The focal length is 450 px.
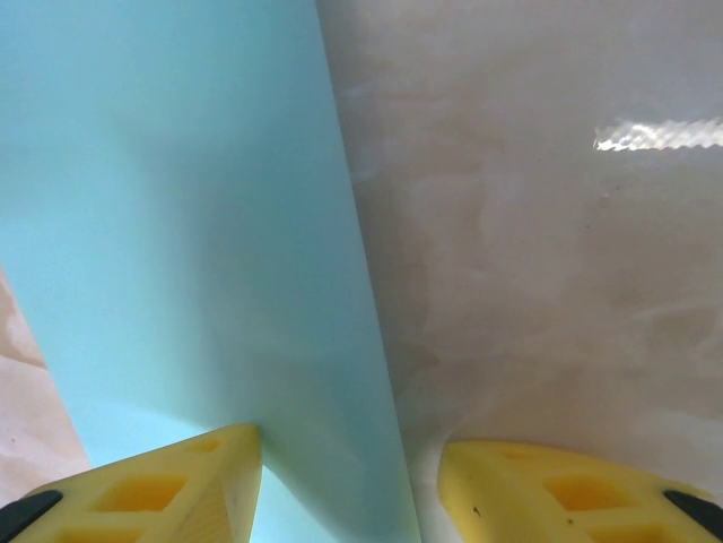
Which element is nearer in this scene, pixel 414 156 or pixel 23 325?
pixel 414 156

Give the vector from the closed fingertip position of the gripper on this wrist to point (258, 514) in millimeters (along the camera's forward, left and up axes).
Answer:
(4, 24, -17)

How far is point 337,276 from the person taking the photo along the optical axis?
0.071 meters

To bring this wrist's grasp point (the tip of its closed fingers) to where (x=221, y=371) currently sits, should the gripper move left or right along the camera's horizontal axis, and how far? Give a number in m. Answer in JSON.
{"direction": "left", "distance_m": 0.027}

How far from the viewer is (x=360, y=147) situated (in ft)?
0.215

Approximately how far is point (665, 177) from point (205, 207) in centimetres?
6.7

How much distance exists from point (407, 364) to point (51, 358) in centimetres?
7.7

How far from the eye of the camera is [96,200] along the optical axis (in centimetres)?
7.8

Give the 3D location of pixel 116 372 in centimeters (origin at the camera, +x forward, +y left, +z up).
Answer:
(9.1, 5.1, -2.0)

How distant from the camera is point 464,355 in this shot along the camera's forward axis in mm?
74

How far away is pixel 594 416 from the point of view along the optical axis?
7.2cm

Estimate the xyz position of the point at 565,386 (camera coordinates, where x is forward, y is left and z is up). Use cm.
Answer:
(7.2, -3.3, -1.8)

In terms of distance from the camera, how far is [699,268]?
6.1cm

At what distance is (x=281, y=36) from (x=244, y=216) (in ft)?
0.088

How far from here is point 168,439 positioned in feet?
0.311

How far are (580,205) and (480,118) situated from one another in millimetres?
18

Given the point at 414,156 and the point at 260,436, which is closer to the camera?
the point at 414,156

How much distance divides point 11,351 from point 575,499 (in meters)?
0.120

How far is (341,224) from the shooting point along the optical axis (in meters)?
0.068

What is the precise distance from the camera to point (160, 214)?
7.5 centimetres

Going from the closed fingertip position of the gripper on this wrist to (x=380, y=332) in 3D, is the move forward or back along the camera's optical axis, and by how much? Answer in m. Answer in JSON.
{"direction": "back", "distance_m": 0.019}

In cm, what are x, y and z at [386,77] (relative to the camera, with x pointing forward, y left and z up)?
(6.1, -0.3, 2.7)

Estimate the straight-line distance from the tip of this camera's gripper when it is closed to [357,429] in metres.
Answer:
0.014

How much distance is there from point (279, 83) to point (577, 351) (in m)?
0.060
